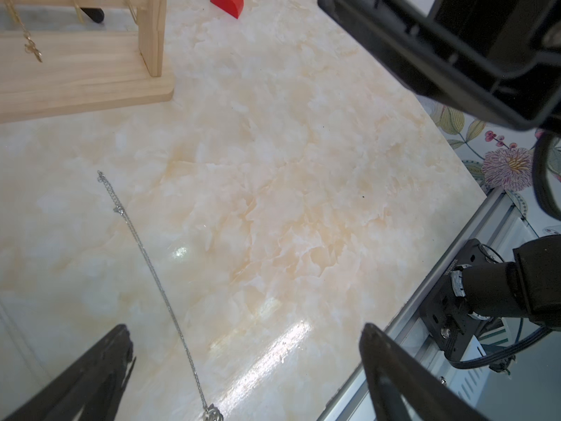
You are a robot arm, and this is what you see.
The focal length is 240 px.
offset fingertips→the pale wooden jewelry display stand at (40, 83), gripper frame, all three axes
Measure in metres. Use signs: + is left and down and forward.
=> (0.191, -0.083, 0.181)
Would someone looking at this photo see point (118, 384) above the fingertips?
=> no
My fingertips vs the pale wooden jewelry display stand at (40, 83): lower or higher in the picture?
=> lower
